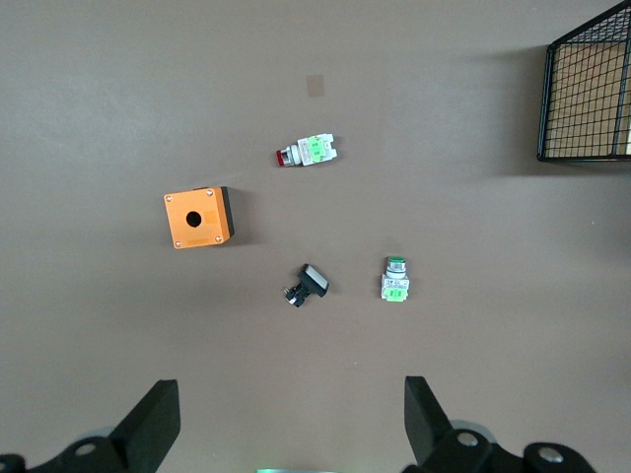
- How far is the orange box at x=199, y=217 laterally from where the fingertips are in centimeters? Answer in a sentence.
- My estimate is 15.5 centimetres to the left.
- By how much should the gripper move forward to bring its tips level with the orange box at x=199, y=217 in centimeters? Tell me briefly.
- Approx. 37.2 centimetres.
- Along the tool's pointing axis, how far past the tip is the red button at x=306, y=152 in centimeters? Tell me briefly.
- 38.2 centimetres more.
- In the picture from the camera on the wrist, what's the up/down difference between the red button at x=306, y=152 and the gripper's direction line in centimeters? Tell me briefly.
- Should be 15.2 centimetres up.
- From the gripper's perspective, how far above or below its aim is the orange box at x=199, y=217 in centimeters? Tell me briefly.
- Roughly 6.2 centimetres up.
